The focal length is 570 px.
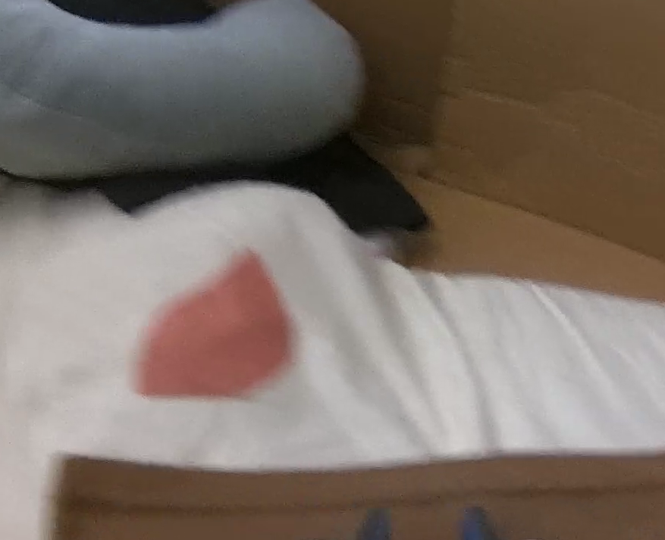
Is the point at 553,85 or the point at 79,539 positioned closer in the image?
the point at 79,539

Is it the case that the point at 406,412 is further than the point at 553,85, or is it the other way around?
the point at 553,85

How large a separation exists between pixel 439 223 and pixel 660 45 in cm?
21.2

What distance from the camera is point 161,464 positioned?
18.7 centimetres

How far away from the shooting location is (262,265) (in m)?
0.247

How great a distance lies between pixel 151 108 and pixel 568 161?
306 millimetres

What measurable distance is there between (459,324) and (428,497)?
11.1 cm

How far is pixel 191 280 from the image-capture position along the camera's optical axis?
9.20 inches

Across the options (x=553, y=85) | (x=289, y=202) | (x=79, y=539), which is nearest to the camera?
(x=79, y=539)

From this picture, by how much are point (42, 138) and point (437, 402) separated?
0.231 m

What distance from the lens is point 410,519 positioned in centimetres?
18.1

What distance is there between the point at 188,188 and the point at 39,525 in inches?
6.57

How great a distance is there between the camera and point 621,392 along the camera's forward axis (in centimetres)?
24.7

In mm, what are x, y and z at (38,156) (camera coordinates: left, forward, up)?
(153, 261, 66)

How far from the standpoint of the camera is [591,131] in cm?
38.3

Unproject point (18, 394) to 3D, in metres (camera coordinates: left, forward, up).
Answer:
(0.130, 0.201, -0.043)

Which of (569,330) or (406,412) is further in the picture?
(569,330)

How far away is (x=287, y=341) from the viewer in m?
0.235

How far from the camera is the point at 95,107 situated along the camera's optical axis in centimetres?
24.5

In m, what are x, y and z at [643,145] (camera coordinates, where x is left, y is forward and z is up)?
(-0.222, 0.364, 0.103)

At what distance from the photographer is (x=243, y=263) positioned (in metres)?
0.244

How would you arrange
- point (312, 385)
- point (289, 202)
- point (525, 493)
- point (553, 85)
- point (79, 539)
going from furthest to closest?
point (553, 85) > point (289, 202) > point (312, 385) > point (525, 493) > point (79, 539)

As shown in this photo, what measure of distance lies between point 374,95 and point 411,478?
1.133 ft
